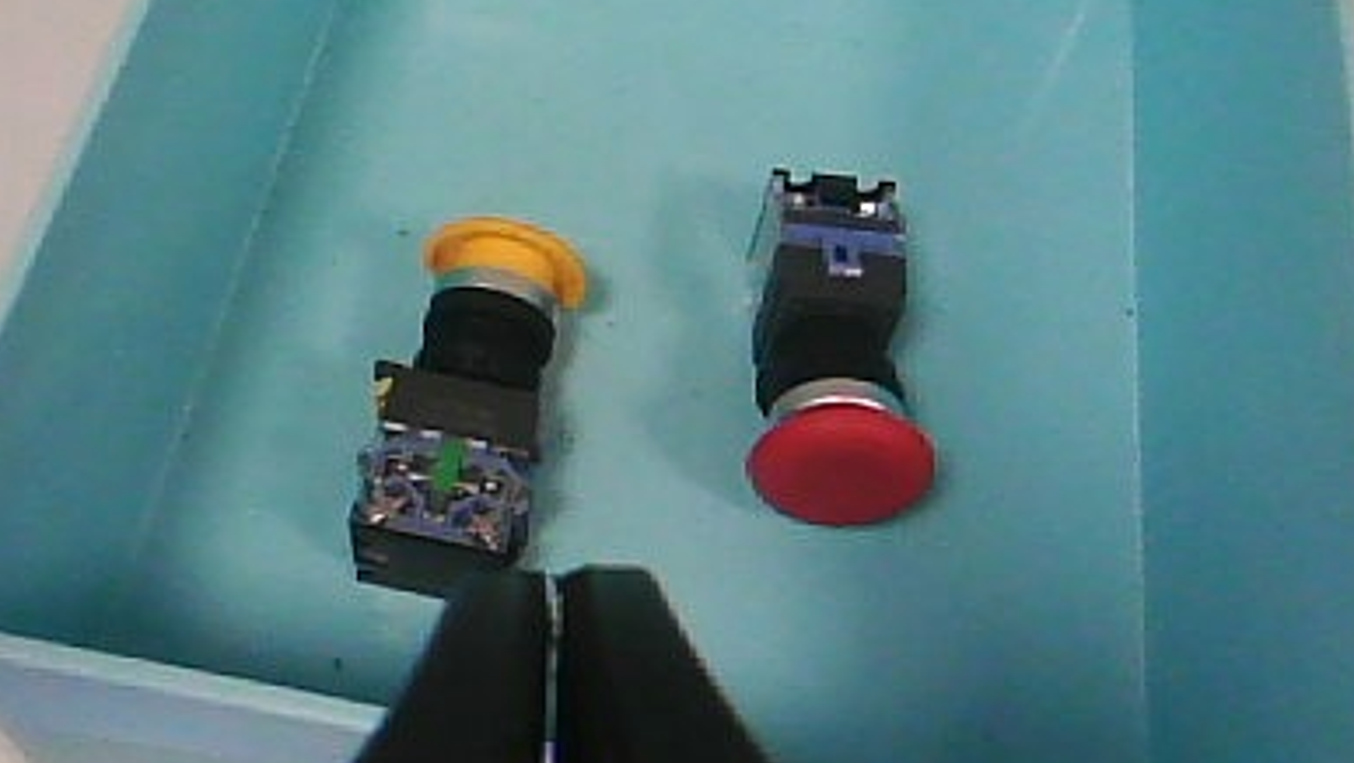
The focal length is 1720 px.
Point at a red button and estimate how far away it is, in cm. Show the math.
Location: (841, 463)
Opposite edges: (750, 463), (932, 463)
Size in the image = 932 - 750 = 182 px
Real size ≈ 3.7 cm
Distance = focal length · real size / size in the image = 1720 · 3.7 / 182 = 35.0 cm
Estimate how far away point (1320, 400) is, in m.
0.317
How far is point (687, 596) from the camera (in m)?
0.373
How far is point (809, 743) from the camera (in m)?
0.355
